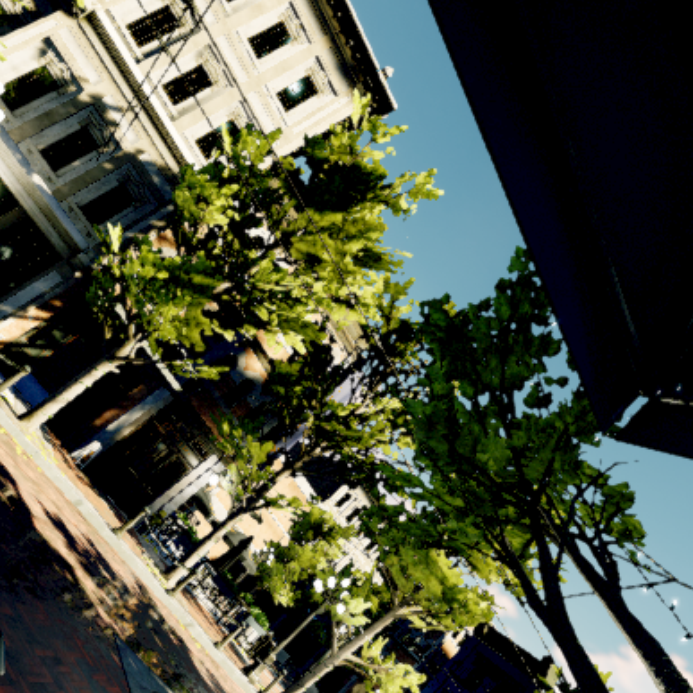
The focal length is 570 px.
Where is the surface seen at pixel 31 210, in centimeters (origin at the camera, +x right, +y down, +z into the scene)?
(-796, -339, 1430)

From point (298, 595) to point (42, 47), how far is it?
2955 centimetres

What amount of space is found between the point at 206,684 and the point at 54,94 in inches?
560

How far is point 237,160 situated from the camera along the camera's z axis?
1218 centimetres

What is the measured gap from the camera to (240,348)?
58.6ft

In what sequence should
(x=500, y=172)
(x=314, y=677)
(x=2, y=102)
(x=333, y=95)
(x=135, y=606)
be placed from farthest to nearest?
1. (x=333, y=95)
2. (x=314, y=677)
3. (x=2, y=102)
4. (x=135, y=606)
5. (x=500, y=172)

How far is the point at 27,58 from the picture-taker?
46.9ft

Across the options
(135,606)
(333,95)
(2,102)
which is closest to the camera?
(135,606)

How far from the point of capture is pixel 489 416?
3.90 meters

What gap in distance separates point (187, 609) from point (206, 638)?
38.0 inches

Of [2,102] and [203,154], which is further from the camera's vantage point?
[203,154]

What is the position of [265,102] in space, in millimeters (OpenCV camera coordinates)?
(-2413, -7123, 17277)

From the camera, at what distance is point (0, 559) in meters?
5.42

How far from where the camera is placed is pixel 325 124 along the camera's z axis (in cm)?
1839

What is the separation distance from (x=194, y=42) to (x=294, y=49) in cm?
318

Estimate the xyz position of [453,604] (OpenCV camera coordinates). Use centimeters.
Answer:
(295, 716, 1557)

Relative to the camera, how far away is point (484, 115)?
1883 mm

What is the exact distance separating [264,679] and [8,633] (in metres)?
16.6

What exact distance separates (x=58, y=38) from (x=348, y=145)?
8336 millimetres

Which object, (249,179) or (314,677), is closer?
(249,179)

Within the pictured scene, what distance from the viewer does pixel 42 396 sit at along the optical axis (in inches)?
794

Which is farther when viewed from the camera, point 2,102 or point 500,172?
point 2,102

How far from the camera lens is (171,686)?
7670 millimetres
